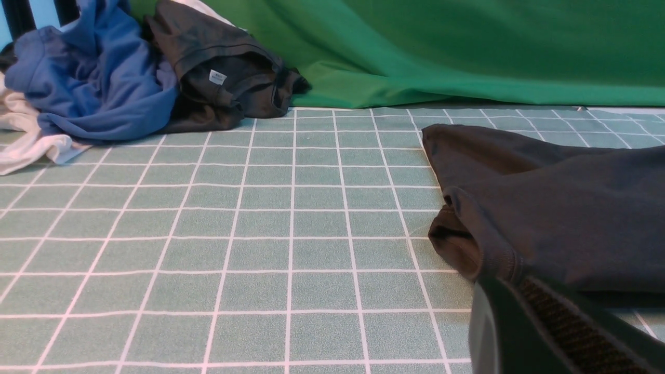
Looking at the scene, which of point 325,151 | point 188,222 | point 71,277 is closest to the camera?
point 71,277

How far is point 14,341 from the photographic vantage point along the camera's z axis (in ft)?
0.942

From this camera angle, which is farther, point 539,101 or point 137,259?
point 539,101

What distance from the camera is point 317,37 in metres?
0.612

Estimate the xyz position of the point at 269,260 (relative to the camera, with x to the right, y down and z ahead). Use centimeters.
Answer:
(-4.9, 5.2, 35.7)

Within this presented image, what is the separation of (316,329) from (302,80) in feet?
1.316

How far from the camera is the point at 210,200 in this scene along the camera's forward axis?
0.421 metres

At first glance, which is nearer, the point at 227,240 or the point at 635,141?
the point at 227,240

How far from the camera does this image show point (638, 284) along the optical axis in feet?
1.012

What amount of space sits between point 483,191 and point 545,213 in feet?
0.164

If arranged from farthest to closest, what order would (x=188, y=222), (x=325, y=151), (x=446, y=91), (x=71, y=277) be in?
(x=446, y=91) > (x=325, y=151) > (x=188, y=222) > (x=71, y=277)

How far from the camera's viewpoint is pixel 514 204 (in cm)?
37.5

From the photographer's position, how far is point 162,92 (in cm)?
49.9

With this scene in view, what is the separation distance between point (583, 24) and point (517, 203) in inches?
14.87

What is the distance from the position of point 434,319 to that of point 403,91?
14.49 inches

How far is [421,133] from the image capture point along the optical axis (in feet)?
1.813

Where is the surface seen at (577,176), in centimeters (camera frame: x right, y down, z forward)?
(20.9, -1.4, 40.5)

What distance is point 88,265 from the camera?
34.6 cm

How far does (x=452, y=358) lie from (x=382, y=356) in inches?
1.69

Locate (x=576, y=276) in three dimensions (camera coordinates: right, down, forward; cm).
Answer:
(15.9, 5.5, 30.9)

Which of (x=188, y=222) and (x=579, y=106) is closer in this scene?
(x=188, y=222)

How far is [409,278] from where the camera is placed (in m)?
0.346

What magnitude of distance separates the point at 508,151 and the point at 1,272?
1.452 feet
